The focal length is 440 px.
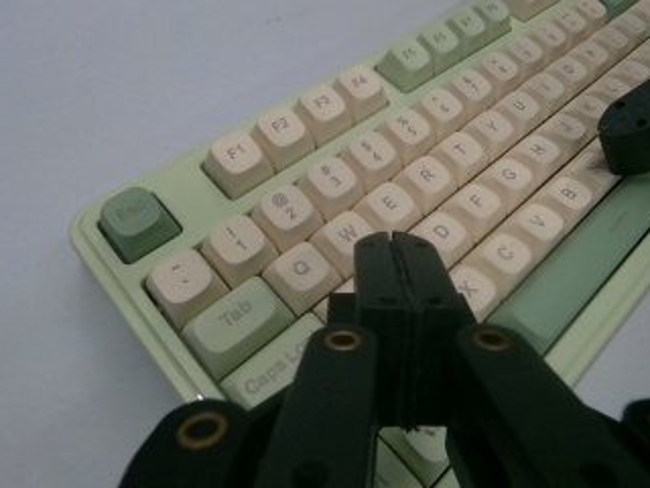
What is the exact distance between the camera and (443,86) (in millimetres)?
178

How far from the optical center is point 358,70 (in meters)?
0.170

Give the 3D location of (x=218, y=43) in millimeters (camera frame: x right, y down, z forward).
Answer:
(-58, -109, 243)

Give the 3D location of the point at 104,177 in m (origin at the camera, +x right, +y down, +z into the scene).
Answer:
(-0.093, -0.028, 0.191)

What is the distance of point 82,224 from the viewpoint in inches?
5.52

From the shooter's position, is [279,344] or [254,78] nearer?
[279,344]

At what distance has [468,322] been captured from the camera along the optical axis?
74mm

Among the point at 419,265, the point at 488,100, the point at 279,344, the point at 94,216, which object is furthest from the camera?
the point at 488,100

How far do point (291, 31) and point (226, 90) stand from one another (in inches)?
2.39

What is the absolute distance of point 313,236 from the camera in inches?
5.48

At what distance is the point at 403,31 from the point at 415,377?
233mm

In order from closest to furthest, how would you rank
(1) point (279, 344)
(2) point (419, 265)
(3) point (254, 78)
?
(2) point (419, 265)
(1) point (279, 344)
(3) point (254, 78)

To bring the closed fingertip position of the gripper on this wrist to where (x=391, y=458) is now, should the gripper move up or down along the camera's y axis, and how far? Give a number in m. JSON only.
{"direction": "down", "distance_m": 0.044}

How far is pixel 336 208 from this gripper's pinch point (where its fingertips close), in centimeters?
3.8

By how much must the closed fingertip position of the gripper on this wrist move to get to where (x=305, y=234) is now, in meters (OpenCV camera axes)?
(-0.020, -0.010, 0.027)

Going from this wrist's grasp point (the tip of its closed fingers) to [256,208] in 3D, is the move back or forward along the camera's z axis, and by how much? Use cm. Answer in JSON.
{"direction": "forward", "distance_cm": 2.7}

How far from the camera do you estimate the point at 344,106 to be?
16.1 cm

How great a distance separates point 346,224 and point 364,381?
0.274ft

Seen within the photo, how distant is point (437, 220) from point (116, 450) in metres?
0.121

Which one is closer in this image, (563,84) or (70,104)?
(563,84)

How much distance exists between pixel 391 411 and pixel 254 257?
6.9 cm

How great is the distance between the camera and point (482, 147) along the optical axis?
16.0 cm

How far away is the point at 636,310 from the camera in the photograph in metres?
0.158

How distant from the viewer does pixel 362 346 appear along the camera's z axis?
6.7cm

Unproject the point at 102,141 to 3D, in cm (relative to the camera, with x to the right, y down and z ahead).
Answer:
(-10.0, -4.6, 20.2)

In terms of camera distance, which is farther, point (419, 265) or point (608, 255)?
point (608, 255)

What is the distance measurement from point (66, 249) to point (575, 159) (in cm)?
19.7
